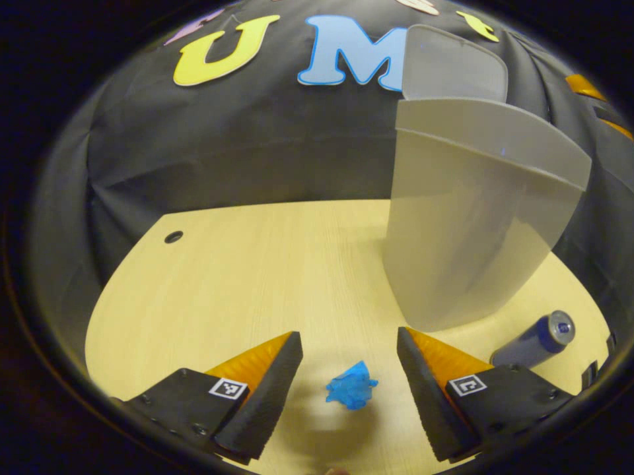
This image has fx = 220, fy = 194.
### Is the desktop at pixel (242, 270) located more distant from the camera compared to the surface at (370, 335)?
yep

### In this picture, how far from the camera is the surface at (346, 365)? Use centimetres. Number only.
19.3

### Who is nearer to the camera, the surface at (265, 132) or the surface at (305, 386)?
surface at (305, 386)

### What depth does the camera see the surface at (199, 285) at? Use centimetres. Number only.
30.4

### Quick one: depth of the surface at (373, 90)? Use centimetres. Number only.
41.9

